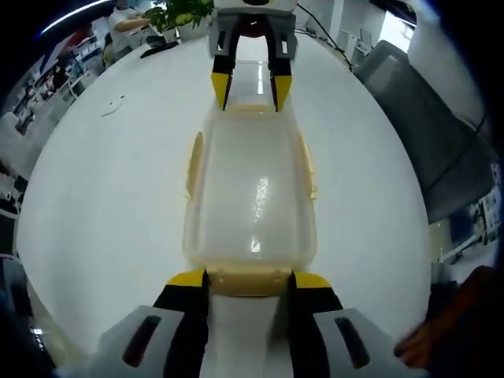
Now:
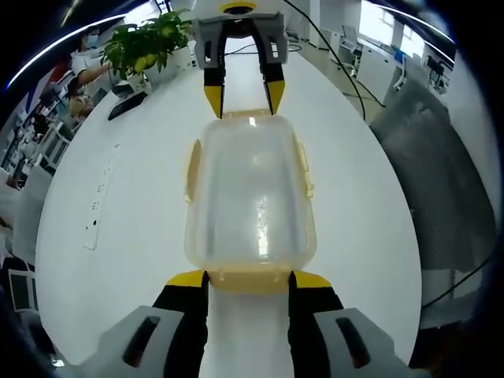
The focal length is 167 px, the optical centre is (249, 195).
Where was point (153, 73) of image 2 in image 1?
[187, 29]
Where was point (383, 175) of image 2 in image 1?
[359, 90]
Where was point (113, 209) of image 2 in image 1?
[145, 86]
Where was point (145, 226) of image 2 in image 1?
[173, 85]
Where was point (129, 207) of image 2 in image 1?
[161, 81]
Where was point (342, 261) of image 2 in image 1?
[325, 107]
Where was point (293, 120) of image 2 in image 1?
hidden
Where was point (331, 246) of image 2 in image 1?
[315, 98]
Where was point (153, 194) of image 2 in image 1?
[185, 73]
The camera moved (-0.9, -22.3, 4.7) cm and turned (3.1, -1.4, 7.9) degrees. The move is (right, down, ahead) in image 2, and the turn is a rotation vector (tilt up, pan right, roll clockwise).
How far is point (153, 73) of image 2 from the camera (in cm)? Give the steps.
Match in image 1: (187, 29)
Lens distortion: too large to triangulate
Estimated depth ≈ 41.6 cm
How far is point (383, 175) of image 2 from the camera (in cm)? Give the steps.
Match in image 1: (359, 90)
Lens distortion: too large to triangulate
Estimated depth ≈ 22.0 cm
